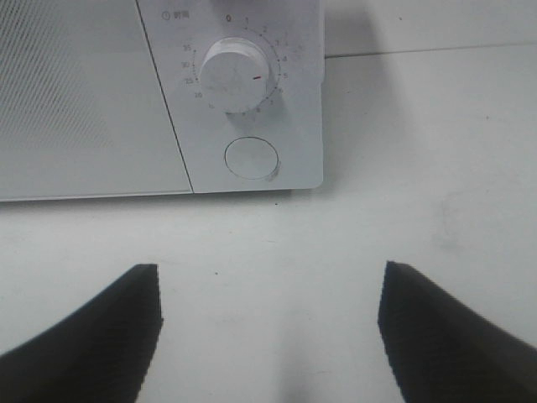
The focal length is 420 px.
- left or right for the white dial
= left
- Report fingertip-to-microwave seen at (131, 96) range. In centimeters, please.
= 17.8
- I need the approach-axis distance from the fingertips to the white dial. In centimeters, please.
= 12.4
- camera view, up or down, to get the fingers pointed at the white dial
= up
